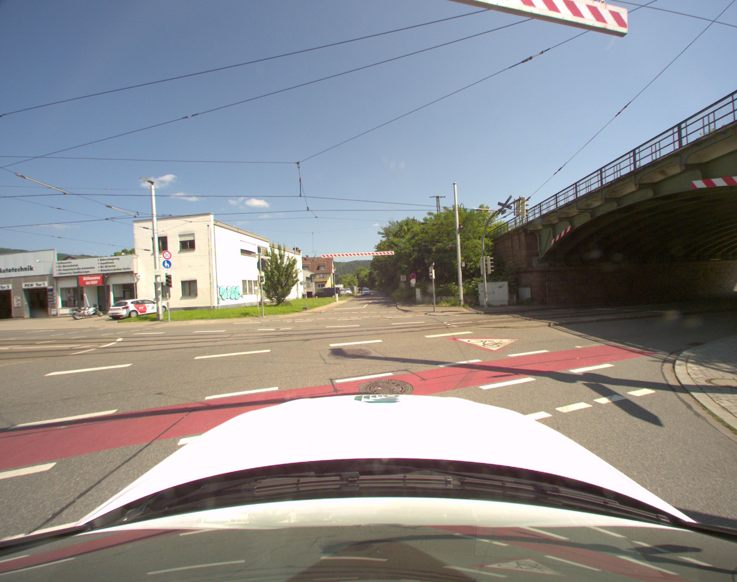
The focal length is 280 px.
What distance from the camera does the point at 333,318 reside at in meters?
17.3

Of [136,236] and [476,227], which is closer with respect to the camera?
[476,227]

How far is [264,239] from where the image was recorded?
34.5m

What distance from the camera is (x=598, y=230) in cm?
1823

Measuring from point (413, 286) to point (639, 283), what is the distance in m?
17.9

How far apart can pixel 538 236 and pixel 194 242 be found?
28.8m

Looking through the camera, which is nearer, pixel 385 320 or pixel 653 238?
pixel 385 320

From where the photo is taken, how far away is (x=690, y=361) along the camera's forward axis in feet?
16.5

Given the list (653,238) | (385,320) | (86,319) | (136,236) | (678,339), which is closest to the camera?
(678,339)

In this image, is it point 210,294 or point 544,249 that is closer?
point 544,249

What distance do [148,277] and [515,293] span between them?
32189 mm

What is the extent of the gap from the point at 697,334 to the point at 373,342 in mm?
9033

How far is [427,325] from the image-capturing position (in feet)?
35.8

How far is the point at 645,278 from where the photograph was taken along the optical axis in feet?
71.7

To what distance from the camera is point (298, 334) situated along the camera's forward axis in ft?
32.7

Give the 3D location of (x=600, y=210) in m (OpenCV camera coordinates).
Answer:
(12.03, -4.10, 14.13)

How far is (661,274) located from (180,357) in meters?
32.7

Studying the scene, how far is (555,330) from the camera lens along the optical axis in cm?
886

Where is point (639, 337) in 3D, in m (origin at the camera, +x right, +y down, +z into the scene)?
(7.53, 1.27, 7.57)

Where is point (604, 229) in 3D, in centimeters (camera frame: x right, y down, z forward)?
(1533, -392, 1770)

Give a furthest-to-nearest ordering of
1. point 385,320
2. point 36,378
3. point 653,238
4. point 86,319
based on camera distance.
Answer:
1. point 86,319
2. point 653,238
3. point 385,320
4. point 36,378

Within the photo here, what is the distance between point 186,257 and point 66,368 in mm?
22062

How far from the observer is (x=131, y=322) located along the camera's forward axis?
1990 centimetres
